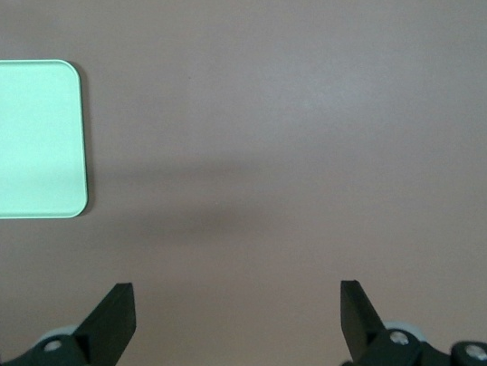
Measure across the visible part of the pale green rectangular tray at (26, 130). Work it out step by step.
Physical span ≈ 26.6 cm
Edge pixels: (26, 61), (28, 218)
Apparent span = sqrt((28 - 26)^2 + (218 - 61)^2) = 157 px
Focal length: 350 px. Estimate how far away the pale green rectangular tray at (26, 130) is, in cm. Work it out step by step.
Depth = focal length * physical span / apparent span = 350 * 26.6 / 157 = 59.3 cm
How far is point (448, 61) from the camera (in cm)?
57.6
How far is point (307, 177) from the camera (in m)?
0.596
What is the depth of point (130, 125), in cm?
58.9
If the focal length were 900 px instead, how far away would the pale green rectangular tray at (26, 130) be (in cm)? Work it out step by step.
Depth = focal length * physical span / apparent span = 900 * 26.6 / 157 = 152.5 cm
